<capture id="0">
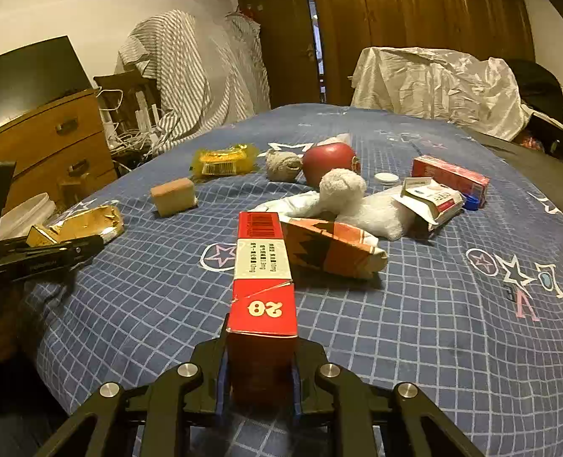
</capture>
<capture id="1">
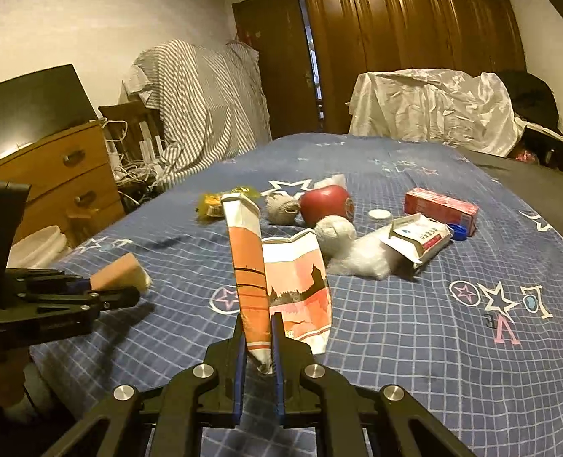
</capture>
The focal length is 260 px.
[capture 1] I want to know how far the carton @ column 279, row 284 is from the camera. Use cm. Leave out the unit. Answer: 14.7
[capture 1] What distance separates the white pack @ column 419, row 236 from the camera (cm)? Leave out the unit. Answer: 26.3
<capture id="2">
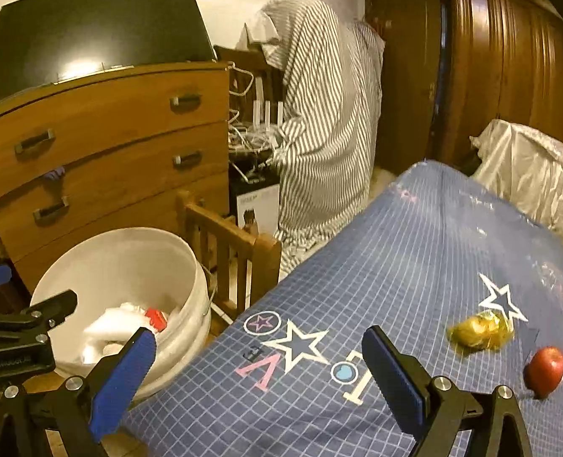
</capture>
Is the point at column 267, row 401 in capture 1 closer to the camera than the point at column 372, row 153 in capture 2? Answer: Yes
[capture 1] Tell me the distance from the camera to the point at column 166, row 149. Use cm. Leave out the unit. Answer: 132.2
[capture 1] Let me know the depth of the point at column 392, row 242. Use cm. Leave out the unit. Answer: 25.3
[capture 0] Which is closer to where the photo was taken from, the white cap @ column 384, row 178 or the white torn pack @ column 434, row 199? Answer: white torn pack
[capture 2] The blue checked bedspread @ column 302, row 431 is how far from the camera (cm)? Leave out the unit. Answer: 16.4
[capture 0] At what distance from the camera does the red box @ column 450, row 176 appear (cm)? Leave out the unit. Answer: 32.2
